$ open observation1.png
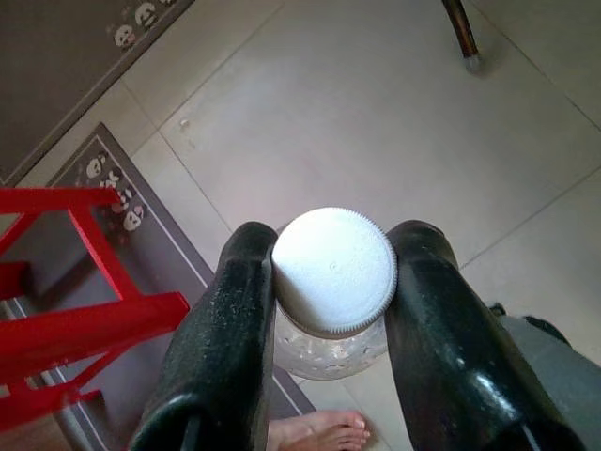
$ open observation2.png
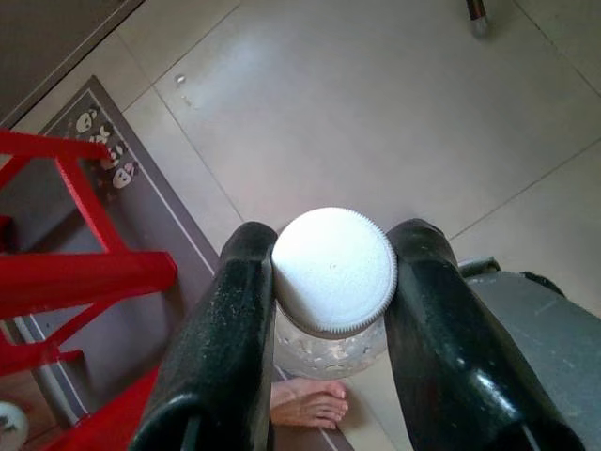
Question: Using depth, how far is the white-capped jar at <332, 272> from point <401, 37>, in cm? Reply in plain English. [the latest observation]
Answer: In the real scene, the white-capped jar at <332, 272> and point <401, 37> are separated by 65.7 centimetres, point to point.

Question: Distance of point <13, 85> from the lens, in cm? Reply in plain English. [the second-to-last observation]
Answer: Seen from the camera, point <13, 85> lies at a depth of 89.3 centimetres.

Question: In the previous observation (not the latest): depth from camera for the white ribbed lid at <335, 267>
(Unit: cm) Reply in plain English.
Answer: Looking through the camera, the white ribbed lid at <335, 267> is about 8.0 centimetres away.

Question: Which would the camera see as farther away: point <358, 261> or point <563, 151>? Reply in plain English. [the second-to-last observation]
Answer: Comparing point <358, 261> with point <563, 151>, the object at greater depth is point <563, 151>.

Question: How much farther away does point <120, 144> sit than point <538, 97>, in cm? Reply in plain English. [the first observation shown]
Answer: Behind point <538, 97>, at a greater camera distance, sits point <120, 144>, by 22.8 centimetres.

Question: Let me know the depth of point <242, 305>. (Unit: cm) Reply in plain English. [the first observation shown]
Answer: The range from the camera to point <242, 305> is 6.5 centimetres.

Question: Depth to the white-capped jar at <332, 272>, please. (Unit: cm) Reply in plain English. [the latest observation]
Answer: By my estimate, the white-capped jar at <332, 272> is 8.0 centimetres from the camera.

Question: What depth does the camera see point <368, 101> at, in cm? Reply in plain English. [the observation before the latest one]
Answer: Point <368, 101> lies at roughly 65.8 centimetres from the camera.

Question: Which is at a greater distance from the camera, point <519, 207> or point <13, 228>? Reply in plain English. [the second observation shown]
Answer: Of the pair point <519, 207> and point <13, 228>, the one farther out is point <13, 228>.

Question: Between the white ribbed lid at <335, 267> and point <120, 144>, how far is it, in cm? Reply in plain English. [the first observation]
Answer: Between point <120, 144> and the white ribbed lid at <335, 267>, the distance is 86.3 centimetres.

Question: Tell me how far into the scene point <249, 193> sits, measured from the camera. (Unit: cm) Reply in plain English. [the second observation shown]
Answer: From where the picture was taken, point <249, 193> is about 71.0 centimetres away.

